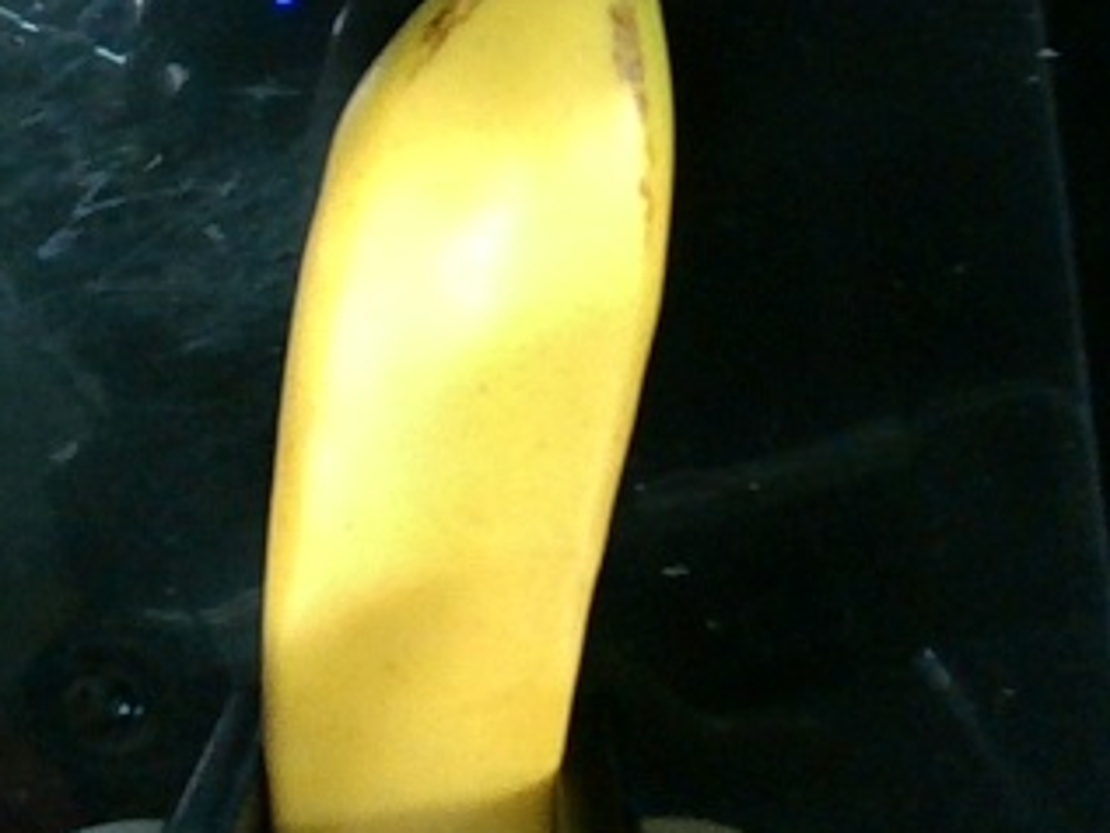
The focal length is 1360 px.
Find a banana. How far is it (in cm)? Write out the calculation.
Pixel: (477, 299)
Edge pixels: (278, 456), (611, 508)
Size in the image = sqrt((611 - 278)^2 + (508 - 456)^2) = 337 px
True size: about 3.2 cm
Depth = focal length * true size / size in the image = 1360 * 3.2 / 337 = 12.9 cm
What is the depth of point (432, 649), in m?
0.131
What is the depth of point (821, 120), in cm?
18.4
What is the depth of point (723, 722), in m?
0.212
